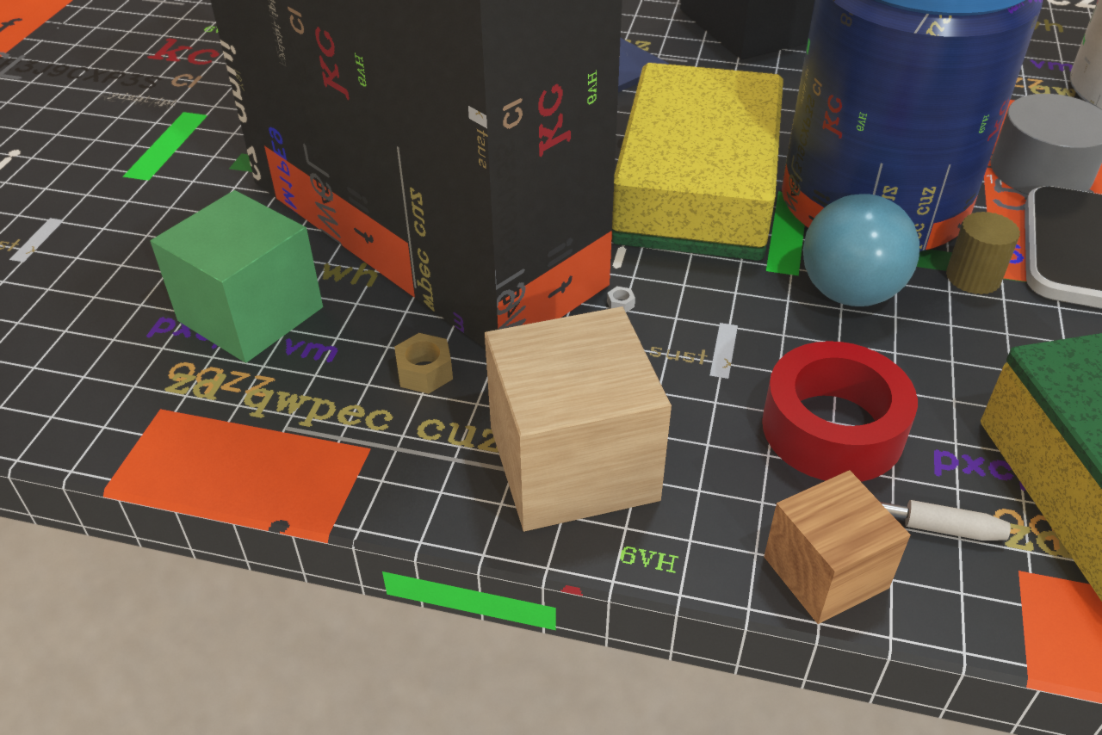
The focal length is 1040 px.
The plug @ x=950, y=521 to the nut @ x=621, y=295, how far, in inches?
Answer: Roughly 5.9 in in a straight line.
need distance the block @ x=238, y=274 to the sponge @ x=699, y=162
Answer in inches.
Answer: Best guess: 7.3 in.
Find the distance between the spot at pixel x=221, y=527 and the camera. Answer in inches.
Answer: 13.4 in, roughly.
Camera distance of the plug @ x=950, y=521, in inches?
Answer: Depth: 12.8 in.
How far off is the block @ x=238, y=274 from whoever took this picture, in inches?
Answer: It's roughly 14.4 in from the lens.
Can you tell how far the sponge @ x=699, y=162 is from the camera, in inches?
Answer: The depth is 16.7 in.
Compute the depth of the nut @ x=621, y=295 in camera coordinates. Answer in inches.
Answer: About 16.2 in from the camera.
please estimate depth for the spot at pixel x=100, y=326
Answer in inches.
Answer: I'd estimate 15.9 in.
